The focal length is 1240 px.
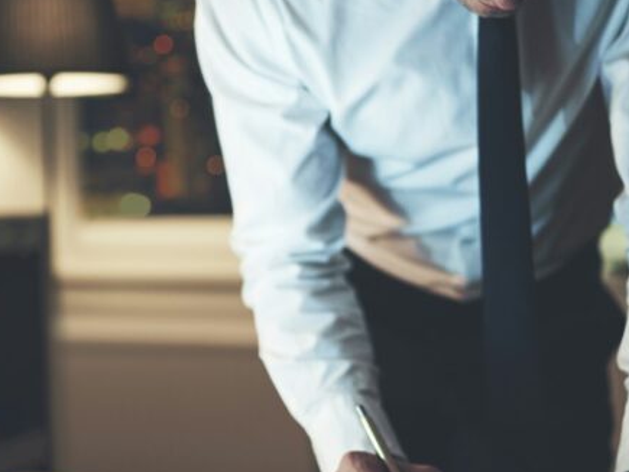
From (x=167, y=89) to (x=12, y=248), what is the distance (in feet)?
3.10

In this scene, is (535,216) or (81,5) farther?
(81,5)

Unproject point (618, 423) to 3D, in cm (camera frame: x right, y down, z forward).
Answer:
(58, 36, 235)

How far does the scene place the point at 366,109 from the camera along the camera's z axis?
56.3 inches

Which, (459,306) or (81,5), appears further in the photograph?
(81,5)

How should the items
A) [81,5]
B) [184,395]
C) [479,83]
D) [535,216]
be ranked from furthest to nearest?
[184,395], [81,5], [535,216], [479,83]

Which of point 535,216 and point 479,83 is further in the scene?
point 535,216

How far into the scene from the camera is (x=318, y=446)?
4.23ft

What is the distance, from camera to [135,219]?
11.8ft

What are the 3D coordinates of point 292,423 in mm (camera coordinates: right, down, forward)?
(-56, 488, 3238)

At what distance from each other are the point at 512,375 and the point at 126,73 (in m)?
1.77

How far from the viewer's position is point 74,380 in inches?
136

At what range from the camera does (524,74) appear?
139 cm

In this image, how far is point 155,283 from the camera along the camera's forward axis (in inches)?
133

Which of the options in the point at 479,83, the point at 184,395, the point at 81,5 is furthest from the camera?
the point at 184,395

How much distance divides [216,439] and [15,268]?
2.46 ft

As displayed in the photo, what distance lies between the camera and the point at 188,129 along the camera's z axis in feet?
11.5

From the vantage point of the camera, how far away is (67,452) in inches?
136

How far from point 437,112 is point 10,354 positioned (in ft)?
5.78

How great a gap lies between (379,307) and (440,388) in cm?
14

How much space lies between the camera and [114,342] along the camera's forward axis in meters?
3.40

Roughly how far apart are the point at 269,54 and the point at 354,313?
0.31 meters

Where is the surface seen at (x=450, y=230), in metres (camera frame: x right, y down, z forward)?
(0.17, -0.01, 1.57)
